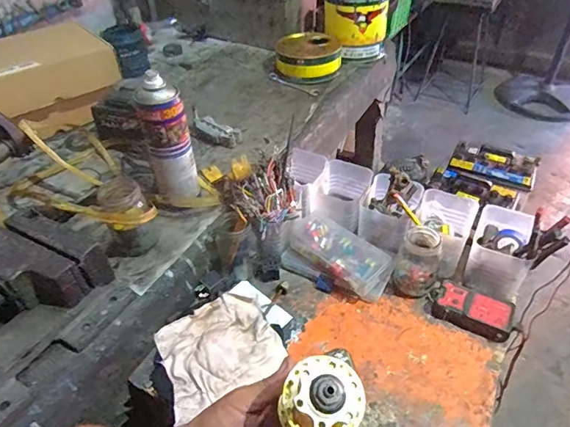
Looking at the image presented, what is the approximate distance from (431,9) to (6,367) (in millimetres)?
2315

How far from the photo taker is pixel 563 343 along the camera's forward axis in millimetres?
1114

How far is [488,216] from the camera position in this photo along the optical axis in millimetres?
685

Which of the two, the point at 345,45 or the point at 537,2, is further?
the point at 537,2

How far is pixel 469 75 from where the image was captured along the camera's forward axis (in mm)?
2026

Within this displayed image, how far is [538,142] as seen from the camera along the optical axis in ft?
5.946

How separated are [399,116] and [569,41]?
2.622ft

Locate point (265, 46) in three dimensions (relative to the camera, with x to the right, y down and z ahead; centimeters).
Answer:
(-5.3, -46.6, 120.9)

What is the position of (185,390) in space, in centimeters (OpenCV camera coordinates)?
(-12.9, 23.0, 56.7)

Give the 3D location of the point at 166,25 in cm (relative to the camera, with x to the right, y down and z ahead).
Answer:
(-33.0, -52.7, 122.1)

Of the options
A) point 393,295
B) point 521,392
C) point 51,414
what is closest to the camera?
point 51,414

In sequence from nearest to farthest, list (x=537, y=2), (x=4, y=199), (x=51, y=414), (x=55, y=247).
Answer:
(x=51, y=414) → (x=55, y=247) → (x=4, y=199) → (x=537, y=2)

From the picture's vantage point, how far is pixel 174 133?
62.5cm

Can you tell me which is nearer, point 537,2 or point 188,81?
point 188,81

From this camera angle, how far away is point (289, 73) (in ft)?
3.509

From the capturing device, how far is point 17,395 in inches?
19.33

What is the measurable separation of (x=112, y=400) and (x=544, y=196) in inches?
61.67

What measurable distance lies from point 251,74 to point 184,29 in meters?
0.303

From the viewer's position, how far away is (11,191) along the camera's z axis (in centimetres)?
76.8

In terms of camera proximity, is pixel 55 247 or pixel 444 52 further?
pixel 444 52

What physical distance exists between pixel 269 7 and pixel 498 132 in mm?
1252

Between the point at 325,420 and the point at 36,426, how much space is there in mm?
355

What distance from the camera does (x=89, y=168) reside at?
817 mm
